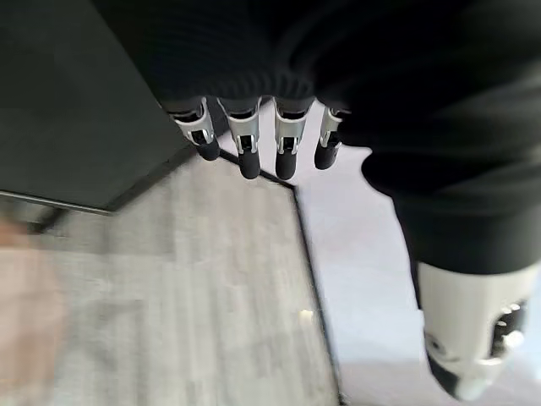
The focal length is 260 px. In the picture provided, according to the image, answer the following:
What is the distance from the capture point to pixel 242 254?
3.273 ft

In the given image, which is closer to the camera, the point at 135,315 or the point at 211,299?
the point at 135,315

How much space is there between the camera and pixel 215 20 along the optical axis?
63 millimetres

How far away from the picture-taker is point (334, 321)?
3.976 feet

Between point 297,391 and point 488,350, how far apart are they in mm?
1124

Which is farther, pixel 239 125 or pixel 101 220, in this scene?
pixel 101 220

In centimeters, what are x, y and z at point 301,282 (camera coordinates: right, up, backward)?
(11.9, -30.6, -126.2)

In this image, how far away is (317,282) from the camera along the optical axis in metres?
1.294

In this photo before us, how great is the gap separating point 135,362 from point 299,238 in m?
0.909

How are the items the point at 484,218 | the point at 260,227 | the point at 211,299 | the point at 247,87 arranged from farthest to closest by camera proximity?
the point at 260,227 > the point at 211,299 > the point at 247,87 > the point at 484,218

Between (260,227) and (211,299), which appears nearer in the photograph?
(211,299)

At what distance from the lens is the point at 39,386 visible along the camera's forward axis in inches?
18.02

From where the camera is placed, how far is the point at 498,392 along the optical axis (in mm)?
859

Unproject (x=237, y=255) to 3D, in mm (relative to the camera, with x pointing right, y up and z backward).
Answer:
(-145, -136, -976)

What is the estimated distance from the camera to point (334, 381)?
1.168 meters

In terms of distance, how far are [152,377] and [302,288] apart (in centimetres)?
75.1

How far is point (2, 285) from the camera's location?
456mm

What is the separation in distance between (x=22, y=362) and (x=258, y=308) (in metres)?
0.656

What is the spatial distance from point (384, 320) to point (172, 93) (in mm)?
1213

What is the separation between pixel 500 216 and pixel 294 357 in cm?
115.3

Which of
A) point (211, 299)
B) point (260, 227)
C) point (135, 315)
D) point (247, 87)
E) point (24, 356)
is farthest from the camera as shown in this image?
point (260, 227)

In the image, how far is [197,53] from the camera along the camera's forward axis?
73 mm

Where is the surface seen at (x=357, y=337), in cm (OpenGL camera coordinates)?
(34.8, -51.8, -114.7)
